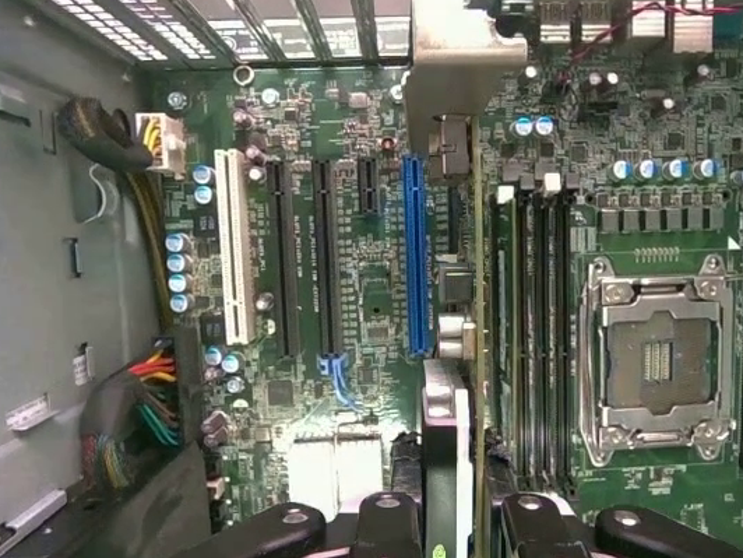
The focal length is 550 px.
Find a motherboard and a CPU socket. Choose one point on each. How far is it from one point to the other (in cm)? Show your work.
Motherboard: pixel (636, 168), depth ≈ 25.6 cm
CPU socket: pixel (654, 333), depth ≈ 26.4 cm
Offset across the image ≈ 7.9 cm
Depth offset = 26.4 - 25.6 = 0.8 cm
Distance = sqrt(offset across the image^2 + depth offset^2) = sqrt(7.9^2 + 0.8^2) = 7.9 cm
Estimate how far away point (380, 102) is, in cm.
25.1
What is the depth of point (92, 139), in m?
0.186
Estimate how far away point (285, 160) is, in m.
0.249
